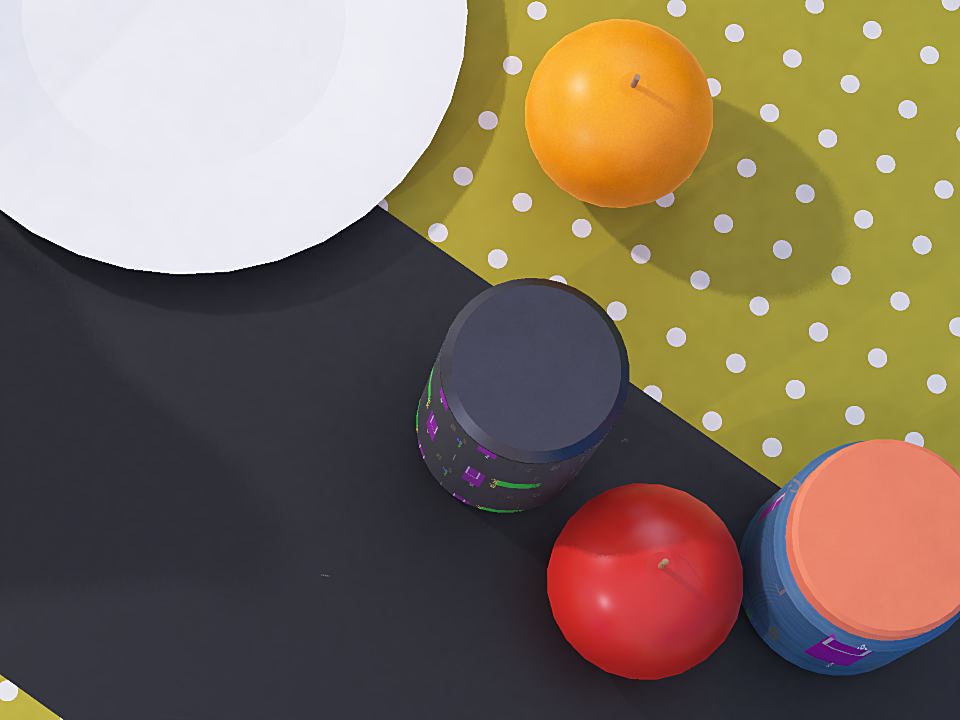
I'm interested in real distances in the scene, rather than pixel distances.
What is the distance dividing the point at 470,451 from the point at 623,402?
63 mm

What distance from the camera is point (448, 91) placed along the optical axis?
1.213 meters

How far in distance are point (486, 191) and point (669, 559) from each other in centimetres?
19.8

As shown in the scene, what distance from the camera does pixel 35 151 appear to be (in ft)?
3.921

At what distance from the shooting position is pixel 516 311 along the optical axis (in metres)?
1.099

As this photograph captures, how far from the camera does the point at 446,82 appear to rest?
1215 millimetres

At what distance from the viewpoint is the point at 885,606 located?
1100 millimetres

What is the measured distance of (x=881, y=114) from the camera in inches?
49.39

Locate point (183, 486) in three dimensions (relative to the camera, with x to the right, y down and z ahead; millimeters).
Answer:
(-123, 53, 1180)

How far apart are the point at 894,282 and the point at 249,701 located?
33.3 centimetres

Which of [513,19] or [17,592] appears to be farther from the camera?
[513,19]

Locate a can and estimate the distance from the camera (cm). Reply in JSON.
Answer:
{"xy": [521, 394], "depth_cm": 109.1}

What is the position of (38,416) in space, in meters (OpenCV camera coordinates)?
(-0.183, 0.023, 1.180)

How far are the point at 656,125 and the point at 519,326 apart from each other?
12.2 centimetres

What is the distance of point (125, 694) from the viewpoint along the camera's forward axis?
115.6 cm

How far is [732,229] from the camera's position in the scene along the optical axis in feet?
4.048
